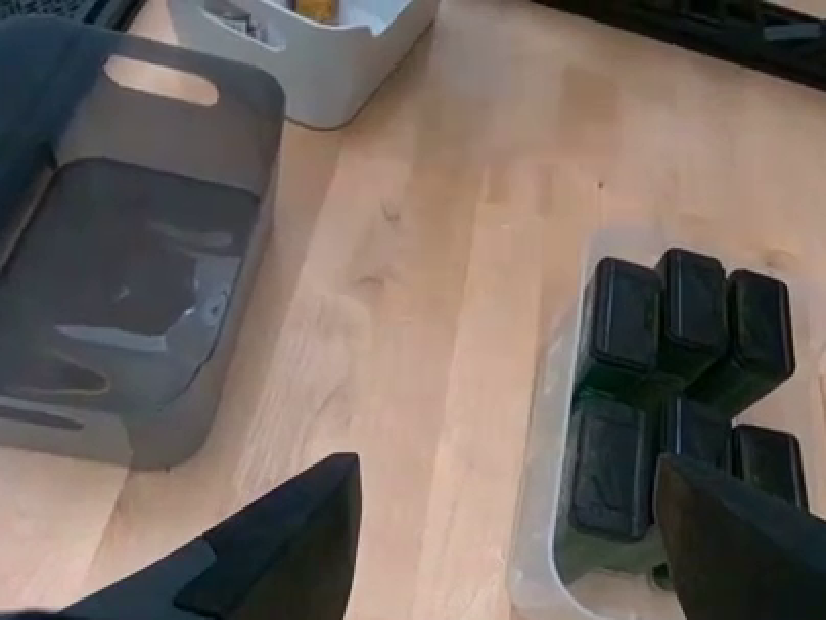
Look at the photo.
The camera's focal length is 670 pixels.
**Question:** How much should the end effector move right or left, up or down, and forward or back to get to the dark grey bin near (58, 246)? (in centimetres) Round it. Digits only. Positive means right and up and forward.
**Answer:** (-22, +0, +26)

